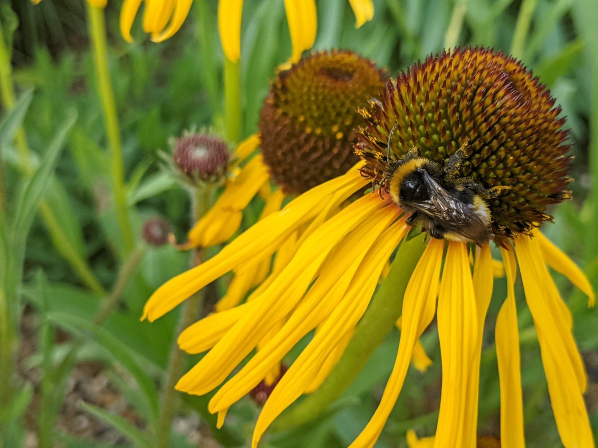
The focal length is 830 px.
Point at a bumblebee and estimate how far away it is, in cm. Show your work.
Position in the image: (440, 197)
Edges: (385, 164), (494, 235)
Size in the image = √((494 − 385)² + (235 − 164)²) = 130 px
Real size ≈ 1.7 cm
Distance = focal length × real size / size in the image = 830 × 1.7 / 130 = 10.9 cm
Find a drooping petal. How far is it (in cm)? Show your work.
Position in the image: (249, 245)
Edges: (143, 313), (359, 175)
Size in the image = √((359 − 143)² + (313 − 175)²) = 256 px
Real size ≈ 3.5 cm
Distance = focal length × real size / size in the image = 830 × 3.5 / 256 = 11.3 cm
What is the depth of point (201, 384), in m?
0.104
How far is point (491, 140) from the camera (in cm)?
11.1
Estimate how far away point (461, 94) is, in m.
0.112
